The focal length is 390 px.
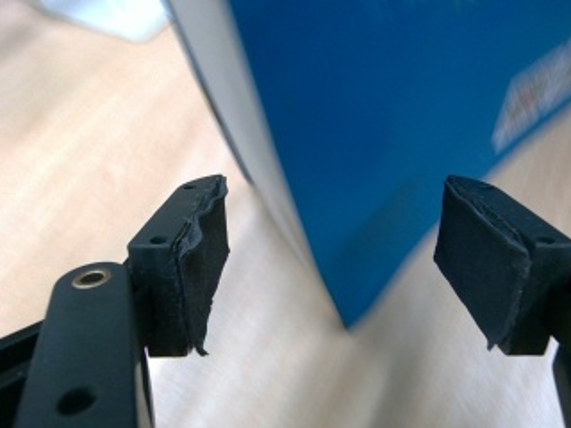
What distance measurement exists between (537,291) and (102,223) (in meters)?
0.17

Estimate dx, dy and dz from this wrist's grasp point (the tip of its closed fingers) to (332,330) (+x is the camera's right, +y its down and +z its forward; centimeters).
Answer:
(0.0, 3.9, 2.3)

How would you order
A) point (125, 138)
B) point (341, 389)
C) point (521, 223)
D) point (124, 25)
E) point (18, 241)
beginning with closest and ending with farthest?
point (521, 223) < point (341, 389) < point (18, 241) < point (125, 138) < point (124, 25)

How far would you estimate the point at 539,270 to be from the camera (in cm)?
6.5

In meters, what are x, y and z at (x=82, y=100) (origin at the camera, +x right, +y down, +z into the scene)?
(-0.121, -0.068, 0.240)

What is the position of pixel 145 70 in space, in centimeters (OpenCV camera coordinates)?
(-8.7, -9.0, 24.7)

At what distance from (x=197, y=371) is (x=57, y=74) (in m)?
0.23

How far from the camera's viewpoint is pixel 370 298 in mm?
134

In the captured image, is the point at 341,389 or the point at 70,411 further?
the point at 341,389

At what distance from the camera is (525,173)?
154mm

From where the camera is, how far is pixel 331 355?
0.13 meters

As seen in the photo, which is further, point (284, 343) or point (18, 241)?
point (18, 241)

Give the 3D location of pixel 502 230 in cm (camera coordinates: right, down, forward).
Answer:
(4.3, 0.3, 7.3)

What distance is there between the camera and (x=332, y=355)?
12.9 cm

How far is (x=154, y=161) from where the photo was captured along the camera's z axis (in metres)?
0.20

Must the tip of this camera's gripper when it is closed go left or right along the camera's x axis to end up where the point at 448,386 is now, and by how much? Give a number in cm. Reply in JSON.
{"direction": "right", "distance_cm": 3.4}

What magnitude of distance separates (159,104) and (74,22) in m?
0.14

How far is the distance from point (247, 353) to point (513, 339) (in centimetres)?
8.9

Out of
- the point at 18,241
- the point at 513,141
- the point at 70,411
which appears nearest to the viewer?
the point at 70,411

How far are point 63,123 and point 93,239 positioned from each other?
0.305ft

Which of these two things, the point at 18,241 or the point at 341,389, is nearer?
the point at 341,389

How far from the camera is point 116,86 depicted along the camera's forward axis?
0.794 feet

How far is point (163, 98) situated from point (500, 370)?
21.0 cm

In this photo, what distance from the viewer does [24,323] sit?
0.16 meters

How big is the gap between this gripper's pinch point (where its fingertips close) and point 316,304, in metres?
0.04

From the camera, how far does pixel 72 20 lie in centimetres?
30.1

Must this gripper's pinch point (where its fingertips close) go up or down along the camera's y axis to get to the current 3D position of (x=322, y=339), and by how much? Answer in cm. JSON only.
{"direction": "down", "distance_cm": 4.1}
